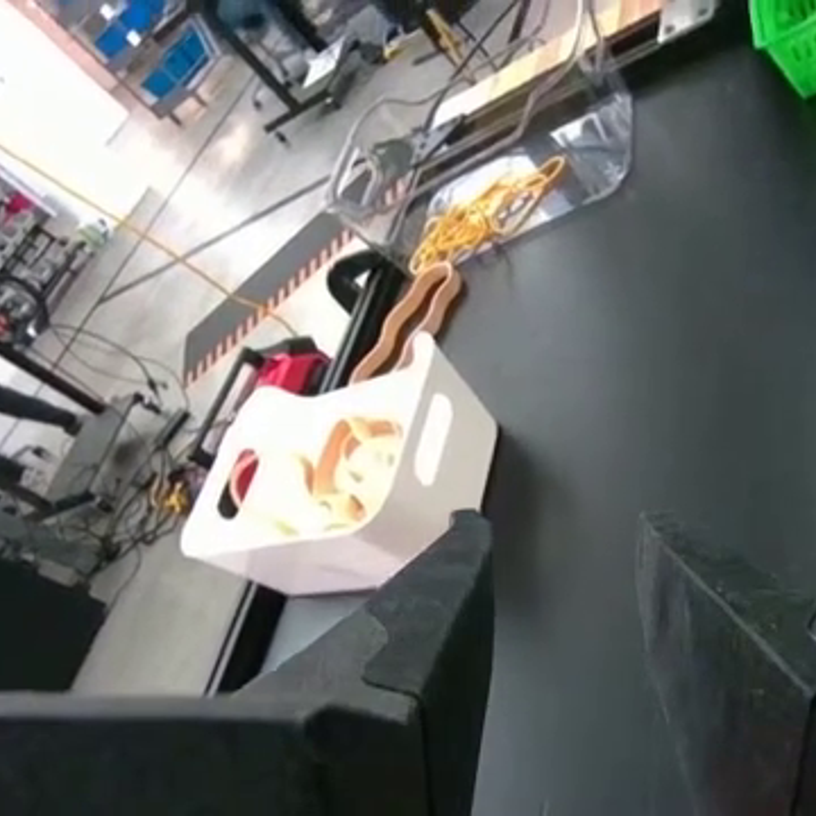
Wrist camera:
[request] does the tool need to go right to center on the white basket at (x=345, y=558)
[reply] no
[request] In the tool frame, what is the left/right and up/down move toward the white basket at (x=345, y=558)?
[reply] To line the gripper up with the white basket at (x=345, y=558) in its own frame, it should move 10.1 centimetres left and 16.9 centimetres down.
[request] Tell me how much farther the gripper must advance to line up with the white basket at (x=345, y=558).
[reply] Projected onto the approach axis, the distance from the fingertips to the white basket at (x=345, y=558) comes to 27.6 centimetres.
